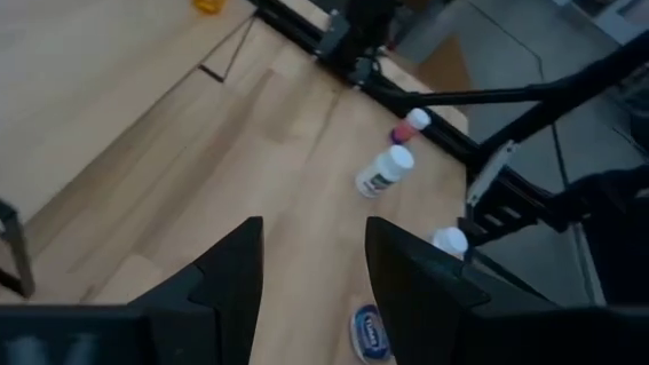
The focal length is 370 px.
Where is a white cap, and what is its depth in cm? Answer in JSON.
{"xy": [449, 238], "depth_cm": 54.2}
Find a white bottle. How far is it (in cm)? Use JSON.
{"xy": [393, 163], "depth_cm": 56.4}
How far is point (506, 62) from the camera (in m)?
3.761
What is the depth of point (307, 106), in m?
0.681
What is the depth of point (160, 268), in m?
0.417
